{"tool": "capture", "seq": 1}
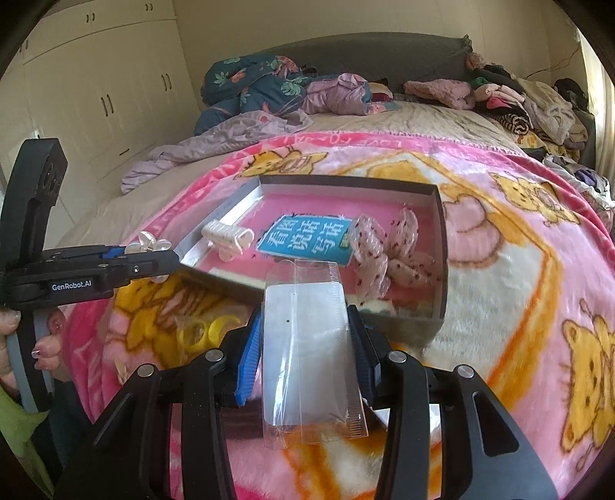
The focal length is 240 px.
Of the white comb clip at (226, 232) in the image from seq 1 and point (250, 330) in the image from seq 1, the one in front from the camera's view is point (250, 330) in the image from seq 1.
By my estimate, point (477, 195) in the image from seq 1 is 31.6 centimetres from the camera.
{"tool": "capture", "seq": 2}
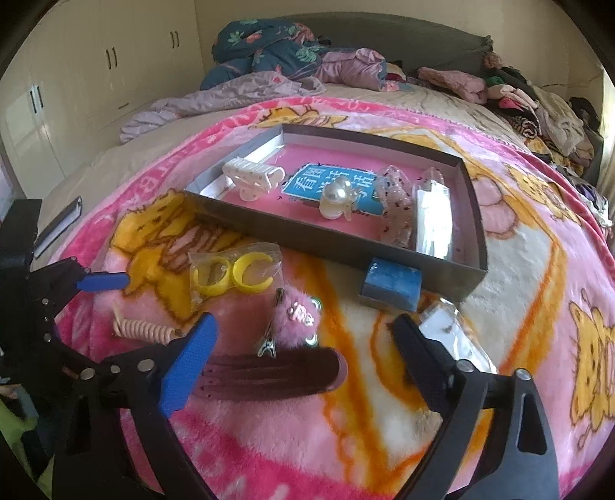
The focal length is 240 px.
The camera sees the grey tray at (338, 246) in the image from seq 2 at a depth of 18.2 centimetres.
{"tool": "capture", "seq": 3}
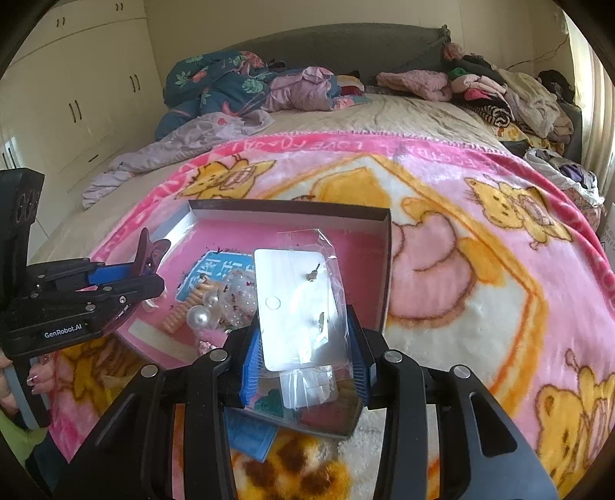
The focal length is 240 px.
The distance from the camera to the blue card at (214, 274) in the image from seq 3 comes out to 25.7 centimetres.
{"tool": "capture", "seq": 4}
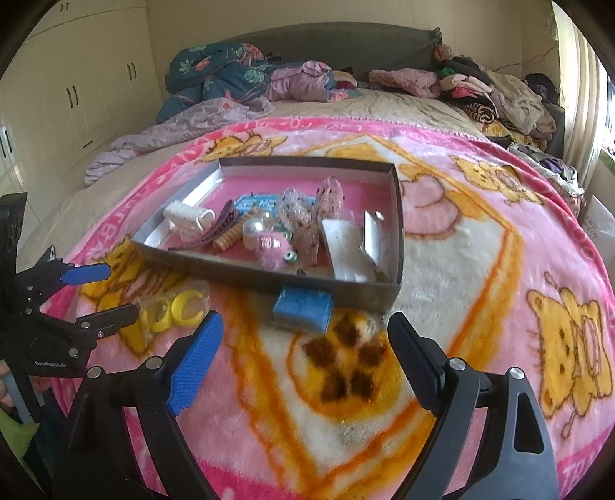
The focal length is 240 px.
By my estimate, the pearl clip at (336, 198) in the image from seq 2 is 21.3 centimetres from the camera.
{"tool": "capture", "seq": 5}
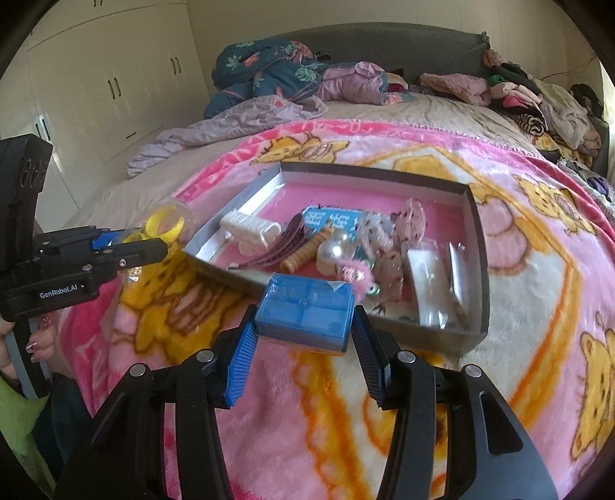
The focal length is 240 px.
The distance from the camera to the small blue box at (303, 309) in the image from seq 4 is 17.3 centimetres.
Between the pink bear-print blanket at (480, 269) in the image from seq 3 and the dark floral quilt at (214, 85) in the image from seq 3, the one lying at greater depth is the dark floral quilt.
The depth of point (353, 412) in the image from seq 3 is 13.8 centimetres.
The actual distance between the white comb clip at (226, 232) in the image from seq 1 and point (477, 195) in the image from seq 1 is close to 39.8 centimetres.
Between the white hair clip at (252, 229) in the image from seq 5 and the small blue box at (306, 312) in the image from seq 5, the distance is 16.3 centimetres.
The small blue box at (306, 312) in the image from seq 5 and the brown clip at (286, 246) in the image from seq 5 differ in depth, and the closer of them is the small blue box.
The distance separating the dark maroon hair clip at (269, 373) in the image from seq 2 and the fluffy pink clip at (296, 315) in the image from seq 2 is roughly 4.4 centimetres.
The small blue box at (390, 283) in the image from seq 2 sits 15.5 centimetres from the camera.
